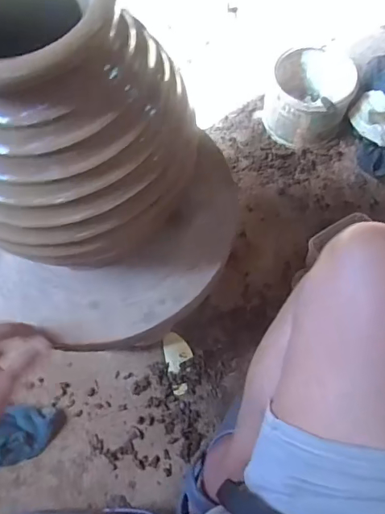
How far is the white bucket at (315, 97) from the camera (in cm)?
101.2
